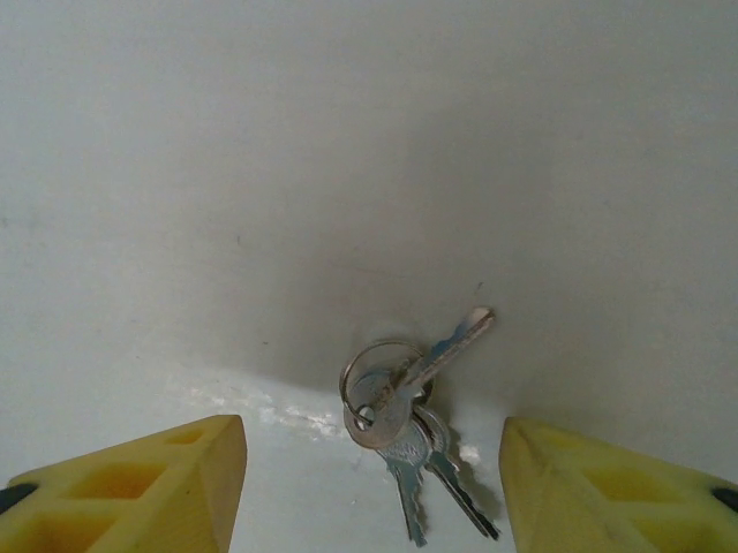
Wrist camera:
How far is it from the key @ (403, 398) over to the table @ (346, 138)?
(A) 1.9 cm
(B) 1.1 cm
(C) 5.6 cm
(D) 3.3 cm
(C) 5.6 cm
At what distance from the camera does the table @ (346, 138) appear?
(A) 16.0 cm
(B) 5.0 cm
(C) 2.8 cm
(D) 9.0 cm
(D) 9.0 cm
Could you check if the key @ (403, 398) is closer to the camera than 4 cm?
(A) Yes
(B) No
(B) No
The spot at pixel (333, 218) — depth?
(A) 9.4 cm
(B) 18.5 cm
(A) 9.4 cm
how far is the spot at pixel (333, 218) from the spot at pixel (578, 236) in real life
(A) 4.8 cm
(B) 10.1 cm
(A) 4.8 cm
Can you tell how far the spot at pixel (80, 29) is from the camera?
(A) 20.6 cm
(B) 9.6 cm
(B) 9.6 cm
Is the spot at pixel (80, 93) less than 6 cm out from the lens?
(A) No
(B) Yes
(A) No
